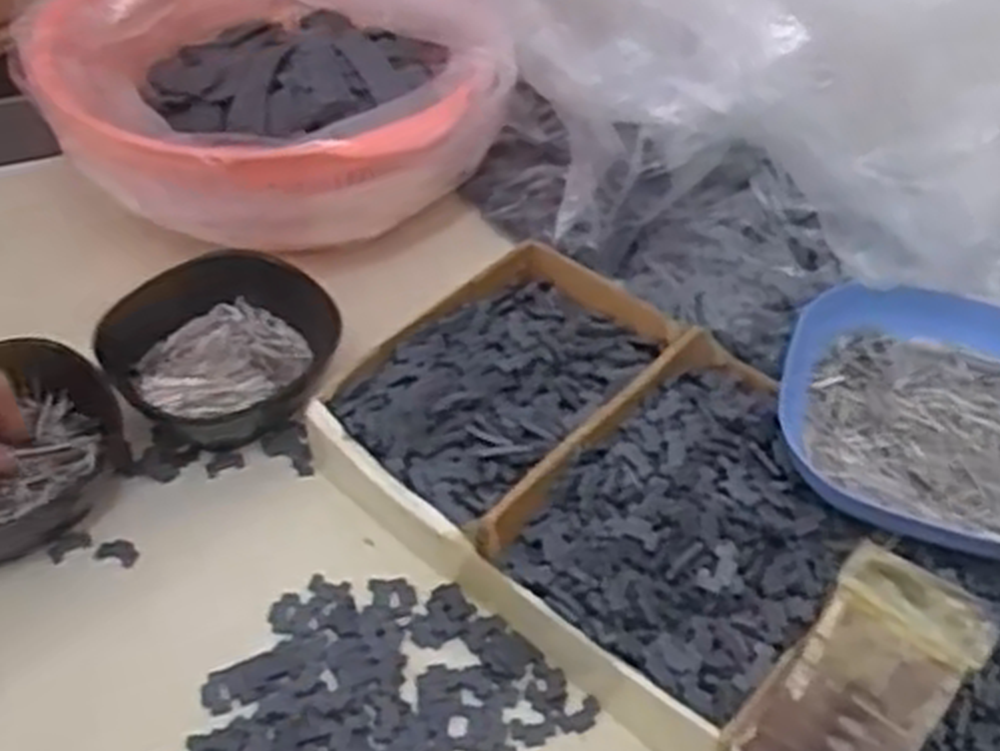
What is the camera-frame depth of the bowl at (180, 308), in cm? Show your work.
Edges: (136, 409), (311, 278)
True size parallel to the image plane ≈ 11.1 cm
Size in pixels = √((311 − 136)² + (409 − 278)²) = 219 px
Focal length ≈ 1120 px
Distance from the camera = focal length × true size ÷ size in pixels = 1120 × 11.1 ÷ 219 = 56.8 cm
